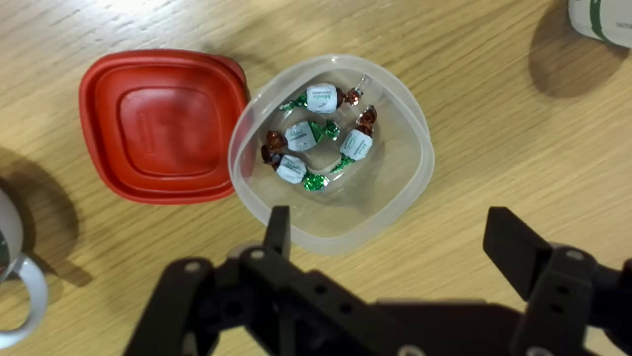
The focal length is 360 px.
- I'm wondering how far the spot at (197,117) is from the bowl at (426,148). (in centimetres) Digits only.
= 16.0
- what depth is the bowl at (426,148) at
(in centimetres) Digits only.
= 22.7
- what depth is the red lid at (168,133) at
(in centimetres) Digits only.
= 26.3
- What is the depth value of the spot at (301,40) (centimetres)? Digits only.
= 25.5
